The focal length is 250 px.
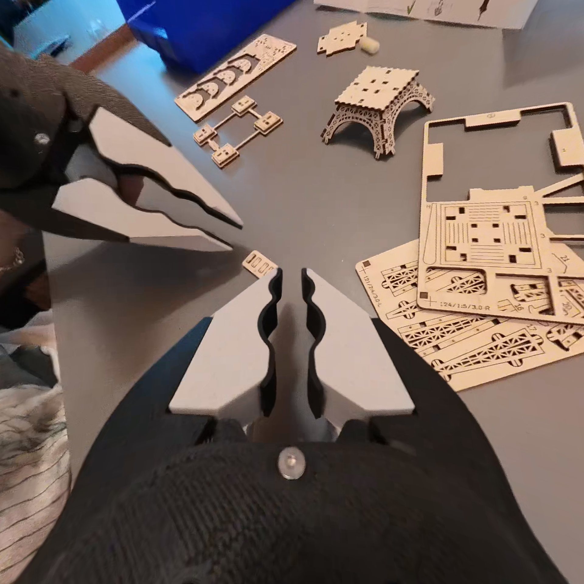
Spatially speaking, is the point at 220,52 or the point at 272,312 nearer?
the point at 272,312

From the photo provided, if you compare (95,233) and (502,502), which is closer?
(502,502)

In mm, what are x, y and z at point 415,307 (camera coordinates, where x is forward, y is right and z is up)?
(146, 74, -9)

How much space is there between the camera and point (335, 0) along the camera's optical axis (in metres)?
0.323

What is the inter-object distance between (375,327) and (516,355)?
0.090 m

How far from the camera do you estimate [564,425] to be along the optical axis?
0.360 feet

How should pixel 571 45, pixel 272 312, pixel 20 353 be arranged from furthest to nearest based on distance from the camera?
pixel 20 353 > pixel 571 45 > pixel 272 312

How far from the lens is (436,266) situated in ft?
0.489

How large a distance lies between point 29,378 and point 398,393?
32.1 cm

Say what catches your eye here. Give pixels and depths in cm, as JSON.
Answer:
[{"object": "small notched plate", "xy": [342, 38], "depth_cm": 29.2}, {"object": "blue bin", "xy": [205, 25], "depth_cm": 33.7}]

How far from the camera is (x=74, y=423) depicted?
0.602ft

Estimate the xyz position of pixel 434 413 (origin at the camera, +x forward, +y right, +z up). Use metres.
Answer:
(0.062, 0.036, -0.031)

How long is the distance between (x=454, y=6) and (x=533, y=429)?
36.8cm

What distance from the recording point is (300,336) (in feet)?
0.529

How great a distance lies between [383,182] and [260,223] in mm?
105

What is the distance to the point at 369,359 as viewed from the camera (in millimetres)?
77

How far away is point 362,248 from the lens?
0.175 meters

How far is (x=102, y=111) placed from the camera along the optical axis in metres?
0.143
